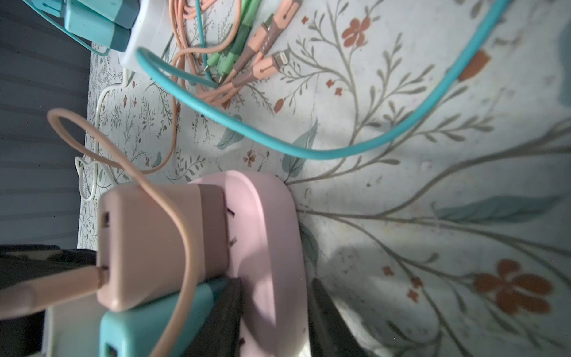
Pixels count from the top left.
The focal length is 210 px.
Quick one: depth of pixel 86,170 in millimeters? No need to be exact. The depth of pixel 86,170 is 454 mm.
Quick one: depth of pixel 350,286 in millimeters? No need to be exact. The depth of pixel 350,286 is 99 mm.
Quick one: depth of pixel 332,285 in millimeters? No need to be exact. The depth of pixel 332,285 is 104 mm.
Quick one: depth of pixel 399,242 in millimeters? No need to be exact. The depth of pixel 399,242 is 87 mm.
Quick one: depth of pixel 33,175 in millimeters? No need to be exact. The depth of pixel 33,175 is 446 mm.
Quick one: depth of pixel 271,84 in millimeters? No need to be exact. The depth of pixel 271,84 is 127 mm.
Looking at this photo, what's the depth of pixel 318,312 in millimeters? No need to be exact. Seen from the camera, pixel 318,312 lies at a depth of 77 mm.
